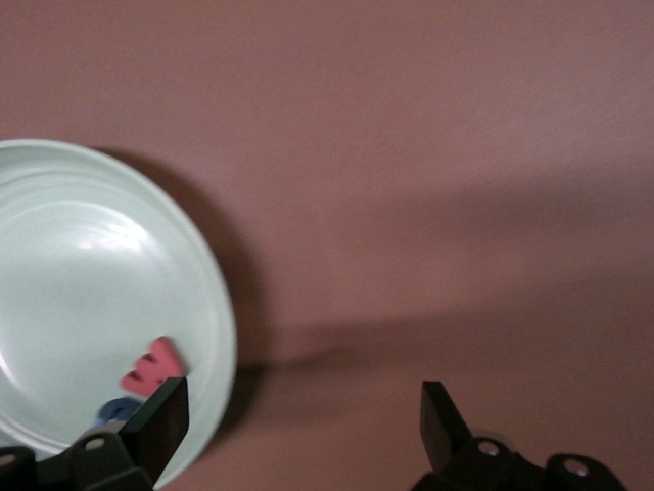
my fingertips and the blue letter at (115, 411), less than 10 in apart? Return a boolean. true
